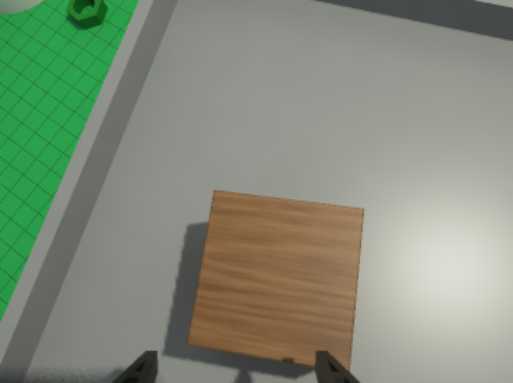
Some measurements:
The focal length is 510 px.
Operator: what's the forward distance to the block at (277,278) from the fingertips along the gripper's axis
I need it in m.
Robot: Approx. 0.031 m.
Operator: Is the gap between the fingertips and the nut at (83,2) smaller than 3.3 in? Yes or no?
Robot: No.
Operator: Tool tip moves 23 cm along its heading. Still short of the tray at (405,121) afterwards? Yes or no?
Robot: No.
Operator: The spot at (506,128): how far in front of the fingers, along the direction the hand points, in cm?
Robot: Approx. 9.1 cm.
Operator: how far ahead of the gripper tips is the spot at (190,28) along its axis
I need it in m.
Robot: Approx. 0.131 m.
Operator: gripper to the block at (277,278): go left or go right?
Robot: Right.
